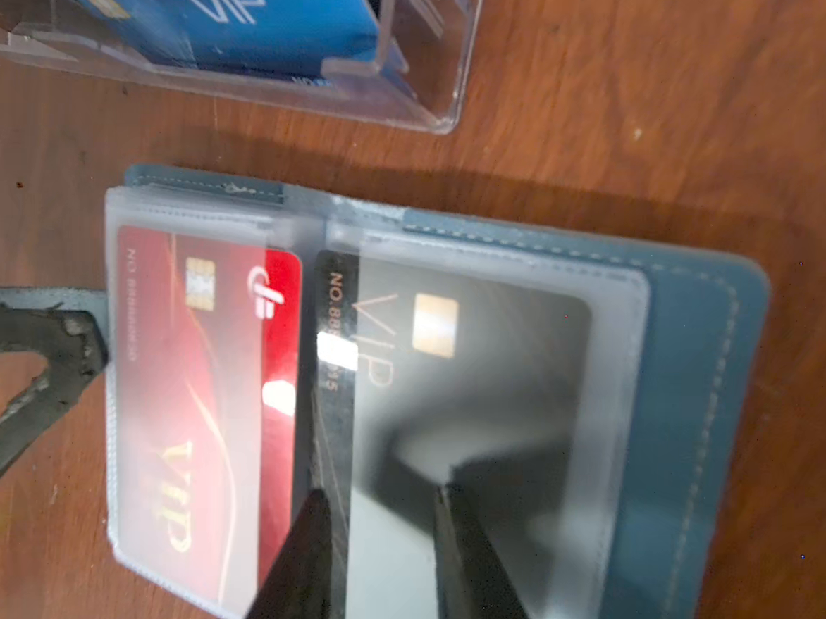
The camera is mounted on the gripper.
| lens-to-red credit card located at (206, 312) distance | 110 mm |
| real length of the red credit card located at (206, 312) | 87 mm |
